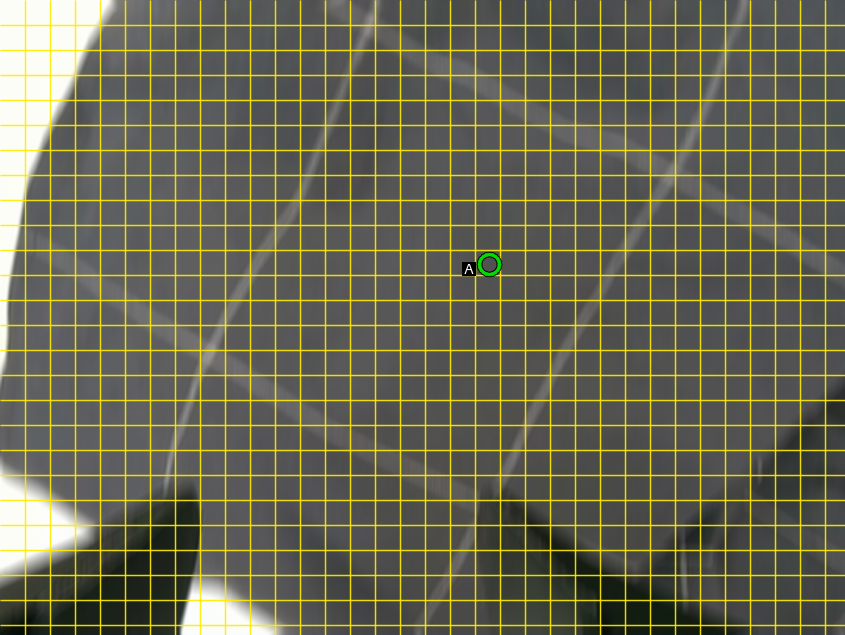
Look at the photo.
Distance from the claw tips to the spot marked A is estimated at 8.2 centimeters.
